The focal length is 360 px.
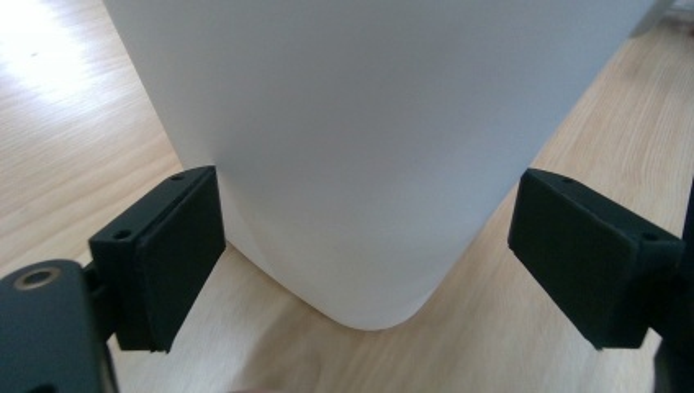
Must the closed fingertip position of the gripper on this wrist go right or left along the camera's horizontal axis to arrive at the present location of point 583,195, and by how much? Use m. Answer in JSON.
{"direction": "right", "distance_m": 0.050}

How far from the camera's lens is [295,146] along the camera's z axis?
7.5 centimetres

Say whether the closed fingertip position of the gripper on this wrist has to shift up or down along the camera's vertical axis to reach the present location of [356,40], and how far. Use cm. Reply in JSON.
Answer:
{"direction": "up", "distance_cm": 1.9}

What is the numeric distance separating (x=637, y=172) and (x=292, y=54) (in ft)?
0.724

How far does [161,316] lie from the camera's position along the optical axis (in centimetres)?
7.0

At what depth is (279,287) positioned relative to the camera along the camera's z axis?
0.140m

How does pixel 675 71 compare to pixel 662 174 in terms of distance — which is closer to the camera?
pixel 662 174

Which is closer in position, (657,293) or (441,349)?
(657,293)

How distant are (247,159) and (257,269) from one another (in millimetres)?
69

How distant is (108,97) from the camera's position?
0.669 ft

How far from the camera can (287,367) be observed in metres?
0.122

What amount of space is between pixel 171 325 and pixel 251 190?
0.038 meters

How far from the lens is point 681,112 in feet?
0.777

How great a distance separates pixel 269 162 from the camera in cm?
8.3

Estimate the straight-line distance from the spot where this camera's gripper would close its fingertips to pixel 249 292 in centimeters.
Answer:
6.7

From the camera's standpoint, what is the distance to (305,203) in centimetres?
8.5

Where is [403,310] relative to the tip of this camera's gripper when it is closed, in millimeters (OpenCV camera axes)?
(15, 45, 18)

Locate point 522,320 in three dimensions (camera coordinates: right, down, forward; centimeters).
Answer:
(6.9, 4.9, 13.9)

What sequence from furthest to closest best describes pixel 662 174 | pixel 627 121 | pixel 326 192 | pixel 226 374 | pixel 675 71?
pixel 675 71, pixel 627 121, pixel 662 174, pixel 226 374, pixel 326 192

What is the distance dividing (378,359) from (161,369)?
74mm

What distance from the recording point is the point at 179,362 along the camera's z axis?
0.121 metres

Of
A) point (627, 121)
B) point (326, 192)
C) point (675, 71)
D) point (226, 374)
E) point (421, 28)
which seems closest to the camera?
point (421, 28)

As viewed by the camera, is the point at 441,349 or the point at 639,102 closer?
the point at 441,349

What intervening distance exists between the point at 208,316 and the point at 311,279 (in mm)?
50

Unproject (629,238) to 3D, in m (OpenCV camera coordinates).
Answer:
(0.052, 0.008, 0.065)

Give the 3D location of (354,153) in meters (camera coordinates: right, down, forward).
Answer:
(0.001, -0.008, 0.068)
